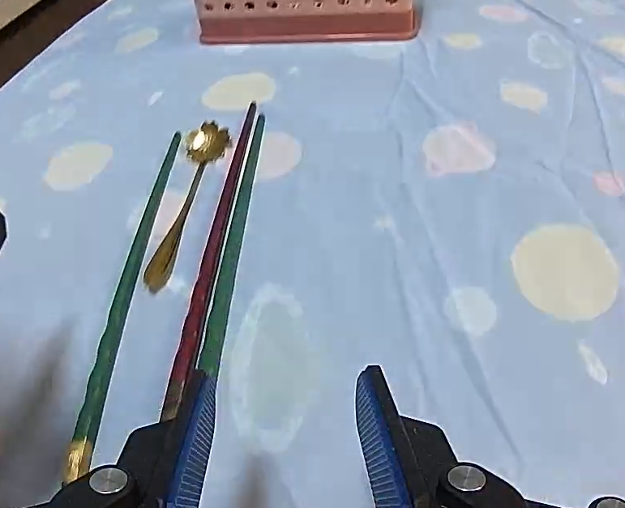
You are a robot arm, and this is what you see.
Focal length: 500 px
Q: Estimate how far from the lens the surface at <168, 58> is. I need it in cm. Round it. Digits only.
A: 39
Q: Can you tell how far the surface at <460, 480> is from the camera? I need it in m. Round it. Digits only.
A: 0.08
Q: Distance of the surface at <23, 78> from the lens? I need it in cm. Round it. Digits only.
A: 43
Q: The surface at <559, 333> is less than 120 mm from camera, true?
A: No
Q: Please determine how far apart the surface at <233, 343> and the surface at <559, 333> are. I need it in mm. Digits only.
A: 132
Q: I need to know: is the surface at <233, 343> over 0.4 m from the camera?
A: No
